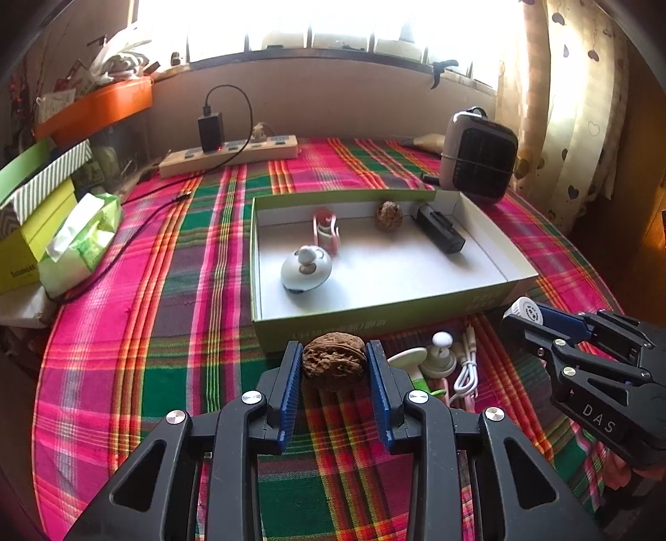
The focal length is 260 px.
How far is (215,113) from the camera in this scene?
1.117 feet

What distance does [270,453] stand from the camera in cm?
6.4

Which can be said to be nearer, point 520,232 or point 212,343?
point 212,343

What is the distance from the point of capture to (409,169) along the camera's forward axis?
1.340 ft

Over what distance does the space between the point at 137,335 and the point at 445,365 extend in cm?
22.5

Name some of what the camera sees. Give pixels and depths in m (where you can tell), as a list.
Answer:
- green-walled box [374, 327]: 0.162 m
- pink clip [326, 227]: 0.235 m
- white round knob [306, 269]: 0.185 m
- tissue pack [79, 241]
- black battery [441, 231]: 0.240 m
- brown walnut [334, 360]: 0.101 m

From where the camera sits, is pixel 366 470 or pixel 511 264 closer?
pixel 366 470

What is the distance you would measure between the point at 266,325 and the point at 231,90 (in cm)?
55.3

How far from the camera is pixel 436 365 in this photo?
0.144 meters

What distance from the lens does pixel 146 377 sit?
0.445 ft

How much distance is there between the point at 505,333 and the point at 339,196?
195 millimetres

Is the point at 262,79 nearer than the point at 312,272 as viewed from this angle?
No

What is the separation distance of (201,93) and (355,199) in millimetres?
475

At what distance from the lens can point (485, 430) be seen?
0.057 meters

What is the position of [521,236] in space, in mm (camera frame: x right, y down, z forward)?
(271, -67, 292)

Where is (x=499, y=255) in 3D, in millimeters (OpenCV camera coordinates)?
(174, -28, 228)

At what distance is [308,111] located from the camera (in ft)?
1.579

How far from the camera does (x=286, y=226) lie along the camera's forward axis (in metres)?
0.252
